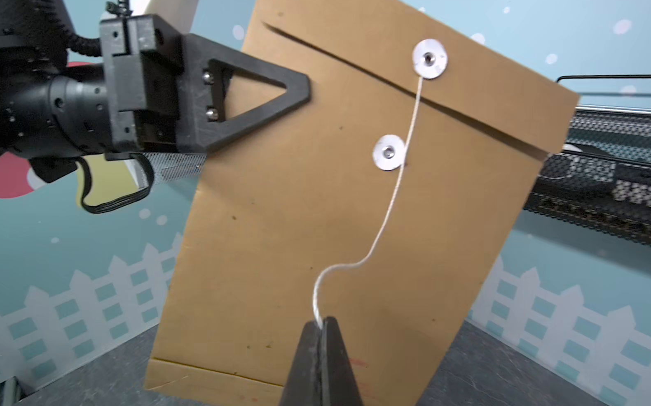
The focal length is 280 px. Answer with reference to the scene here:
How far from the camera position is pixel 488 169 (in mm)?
201

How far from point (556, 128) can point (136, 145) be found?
0.265 meters

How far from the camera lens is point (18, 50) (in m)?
0.159

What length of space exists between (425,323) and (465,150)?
134 mm

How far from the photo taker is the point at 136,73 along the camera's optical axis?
0.447 ft

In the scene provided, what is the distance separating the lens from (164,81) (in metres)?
0.152

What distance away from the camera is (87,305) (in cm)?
54.5

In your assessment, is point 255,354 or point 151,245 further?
point 151,245

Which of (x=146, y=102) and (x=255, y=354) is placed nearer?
(x=146, y=102)

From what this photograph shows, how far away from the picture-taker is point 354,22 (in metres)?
0.171

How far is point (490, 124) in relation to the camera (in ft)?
0.617

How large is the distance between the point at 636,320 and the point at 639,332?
0.018 metres

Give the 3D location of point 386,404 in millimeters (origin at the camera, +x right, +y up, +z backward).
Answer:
(54, -168, -259)

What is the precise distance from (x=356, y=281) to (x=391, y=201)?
0.066m

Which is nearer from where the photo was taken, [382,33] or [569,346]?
[382,33]

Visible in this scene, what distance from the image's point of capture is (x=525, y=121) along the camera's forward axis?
7.46 inches

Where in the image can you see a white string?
(396, 187)

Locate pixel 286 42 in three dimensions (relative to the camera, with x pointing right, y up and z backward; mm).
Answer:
(-26, 98, -174)
